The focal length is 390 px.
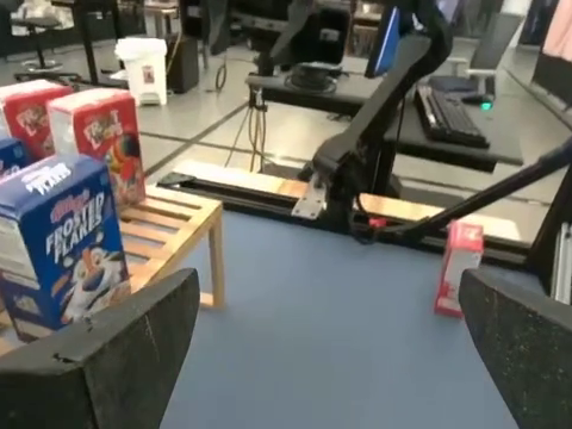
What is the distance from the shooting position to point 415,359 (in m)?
0.493

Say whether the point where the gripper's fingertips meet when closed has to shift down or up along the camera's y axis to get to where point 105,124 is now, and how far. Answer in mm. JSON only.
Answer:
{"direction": "up", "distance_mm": 108}

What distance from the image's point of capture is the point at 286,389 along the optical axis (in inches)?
17.56

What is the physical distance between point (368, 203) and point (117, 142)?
21.74 inches

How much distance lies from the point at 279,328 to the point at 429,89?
118.0 cm

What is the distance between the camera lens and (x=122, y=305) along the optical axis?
8.1 cm

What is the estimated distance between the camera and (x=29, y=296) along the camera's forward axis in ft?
0.793

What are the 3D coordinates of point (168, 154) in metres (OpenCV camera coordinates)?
(-0.932, -0.478, 3.103)

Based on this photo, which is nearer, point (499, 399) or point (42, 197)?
point (42, 197)

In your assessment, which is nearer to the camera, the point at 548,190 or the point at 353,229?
the point at 353,229

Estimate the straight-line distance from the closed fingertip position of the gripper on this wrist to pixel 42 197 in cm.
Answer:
19.0

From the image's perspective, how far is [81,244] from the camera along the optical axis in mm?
255

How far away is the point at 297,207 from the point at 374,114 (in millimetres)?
228

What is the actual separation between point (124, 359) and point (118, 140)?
377 mm

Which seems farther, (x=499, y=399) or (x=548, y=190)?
(x=548, y=190)

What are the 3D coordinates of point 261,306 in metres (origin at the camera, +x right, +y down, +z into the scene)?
(-0.035, 0.133, 0.557)

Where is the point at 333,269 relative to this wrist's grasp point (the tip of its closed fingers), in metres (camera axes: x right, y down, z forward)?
(0.065, 0.072, 0.530)

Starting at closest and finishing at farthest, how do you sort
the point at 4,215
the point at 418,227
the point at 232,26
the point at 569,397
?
the point at 569,397
the point at 4,215
the point at 232,26
the point at 418,227

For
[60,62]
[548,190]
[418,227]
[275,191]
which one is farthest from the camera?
[60,62]

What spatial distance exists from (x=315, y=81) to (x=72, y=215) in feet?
3.168

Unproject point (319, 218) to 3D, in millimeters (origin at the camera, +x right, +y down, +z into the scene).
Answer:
(65, 8, 735)

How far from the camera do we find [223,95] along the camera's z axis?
4.531m

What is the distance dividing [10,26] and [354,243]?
579.5cm

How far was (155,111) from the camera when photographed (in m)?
3.917

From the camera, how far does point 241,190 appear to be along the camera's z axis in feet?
2.707

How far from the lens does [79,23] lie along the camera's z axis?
4031 millimetres

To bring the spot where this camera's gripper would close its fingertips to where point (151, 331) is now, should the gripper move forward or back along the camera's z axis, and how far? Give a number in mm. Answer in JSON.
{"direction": "back", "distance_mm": 30}
